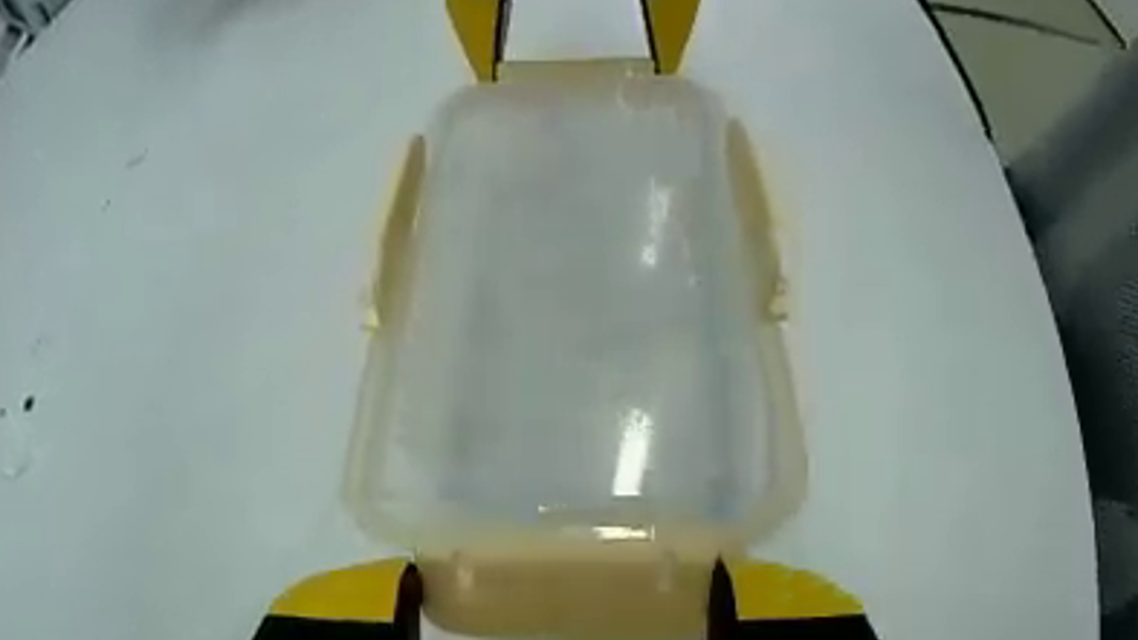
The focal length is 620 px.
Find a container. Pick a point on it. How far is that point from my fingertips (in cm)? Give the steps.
Where the fingertips would meet: pixel (581, 513), depth ~ 12.4 cm
Container: pixel (580, 421), depth ~ 17.8 cm
Ahead = object depth - fingertip depth = 17.8 - 12.4 = 5.4 cm
Right of the fingertips ~ -0.1 cm
Down from the fingertips ~ -0.8 cm
Distance = sqrt(ahead**2 + right**2 + down**2) = sqrt(5.4**2 + (-0.1)**2 + (-0.8)**2) = 5.5 cm
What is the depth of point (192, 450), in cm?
24.6
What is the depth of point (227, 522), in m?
0.226
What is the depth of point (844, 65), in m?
0.361
